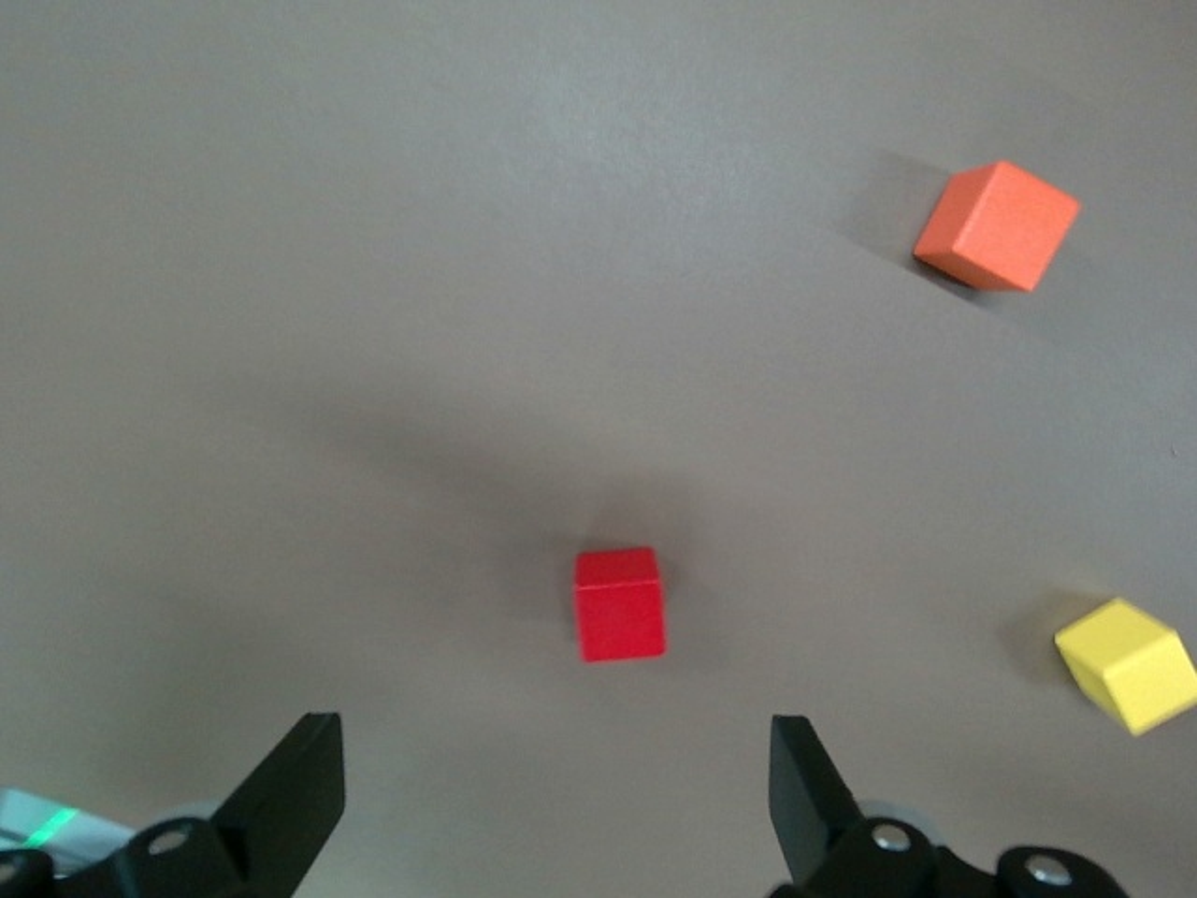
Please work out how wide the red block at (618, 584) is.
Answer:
About 0.048m, judging by the image.
